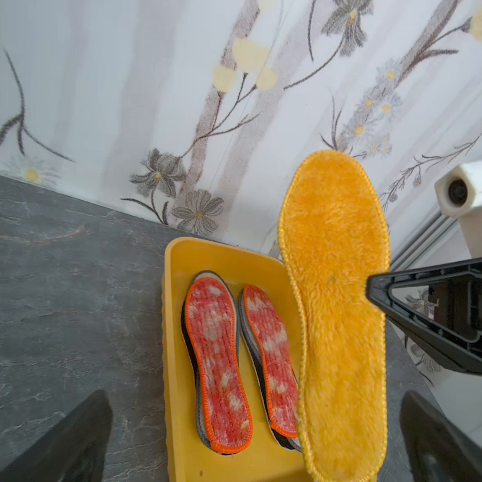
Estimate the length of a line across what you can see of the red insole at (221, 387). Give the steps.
Real size ≈ 22.9 cm
Opposite edges: (203, 277), (233, 452)
Size in pixels = √((233 - 203)² + (452 - 277)²) = 178 px
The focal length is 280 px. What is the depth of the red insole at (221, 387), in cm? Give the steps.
Distance = focal length · real size / size in pixels = 280 · 22.9 / 178 = 36.0 cm
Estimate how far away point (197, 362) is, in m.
0.353
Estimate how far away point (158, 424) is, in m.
0.305
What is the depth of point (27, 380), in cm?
27.5
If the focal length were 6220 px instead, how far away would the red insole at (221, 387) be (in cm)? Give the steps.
Distance = focal length · real size / size in pixels = 6220 · 22.9 / 178 = 800.2 cm
